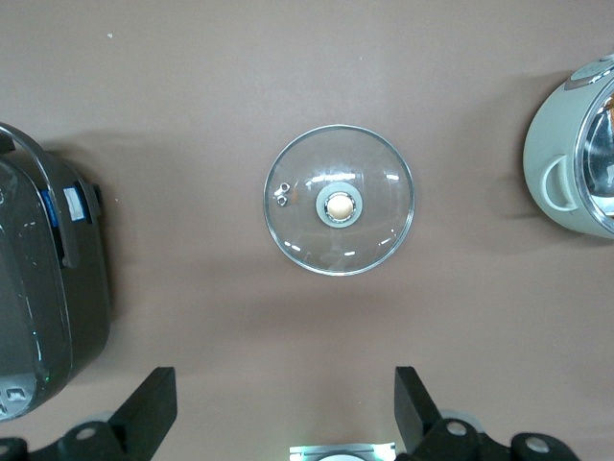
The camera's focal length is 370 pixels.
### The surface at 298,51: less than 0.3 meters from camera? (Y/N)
N

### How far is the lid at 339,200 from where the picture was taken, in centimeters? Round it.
Estimated at 56 centimeters.

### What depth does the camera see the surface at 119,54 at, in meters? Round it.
Estimated at 0.56 meters.

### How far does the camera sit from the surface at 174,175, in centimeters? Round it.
It's 59 centimeters away.

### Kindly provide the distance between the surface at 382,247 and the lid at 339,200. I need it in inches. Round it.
I get 4 inches.

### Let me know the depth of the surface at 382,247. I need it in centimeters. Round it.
I'd say 61 centimeters.

